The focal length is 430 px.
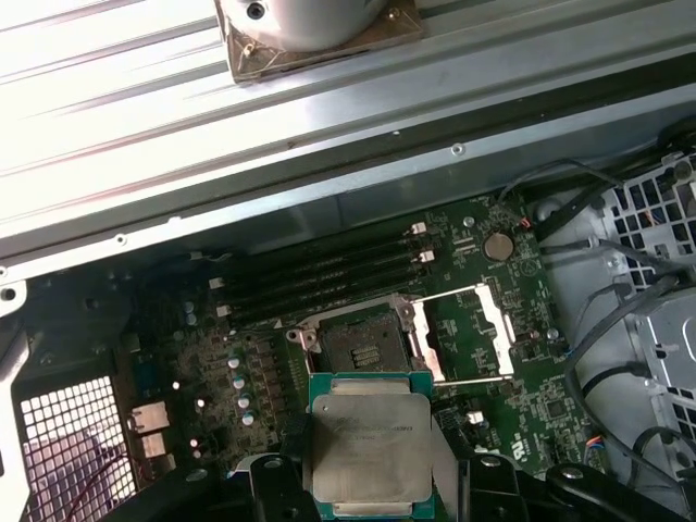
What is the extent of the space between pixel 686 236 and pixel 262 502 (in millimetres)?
286

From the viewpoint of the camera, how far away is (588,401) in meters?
0.32

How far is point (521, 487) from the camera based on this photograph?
10.5cm

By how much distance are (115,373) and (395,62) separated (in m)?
0.31

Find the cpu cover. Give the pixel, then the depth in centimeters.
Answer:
(467,332), 31.1 centimeters

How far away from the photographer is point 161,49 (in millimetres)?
360

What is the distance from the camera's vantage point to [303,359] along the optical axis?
31.1cm

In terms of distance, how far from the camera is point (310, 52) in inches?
13.60

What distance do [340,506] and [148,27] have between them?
0.39 m

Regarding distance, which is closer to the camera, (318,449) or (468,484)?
(468,484)

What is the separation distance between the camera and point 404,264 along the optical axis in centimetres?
31.2

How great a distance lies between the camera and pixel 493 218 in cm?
31.8

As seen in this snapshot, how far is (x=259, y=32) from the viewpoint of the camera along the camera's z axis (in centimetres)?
33.3

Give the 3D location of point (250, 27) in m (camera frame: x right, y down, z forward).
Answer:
(-0.074, -0.185, 0.333)

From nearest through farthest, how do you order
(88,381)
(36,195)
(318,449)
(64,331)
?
(318,449) → (64,331) → (88,381) → (36,195)

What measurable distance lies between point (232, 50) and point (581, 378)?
0.37 metres

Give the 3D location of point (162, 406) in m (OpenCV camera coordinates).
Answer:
(-0.121, 0.093, 0.283)

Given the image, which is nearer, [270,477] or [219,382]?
[270,477]
